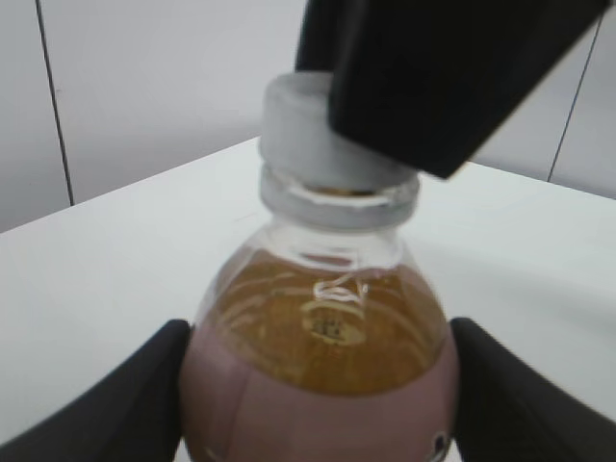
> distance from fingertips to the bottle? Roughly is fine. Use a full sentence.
Right now, the bottle is 4 cm from the gripper tips.
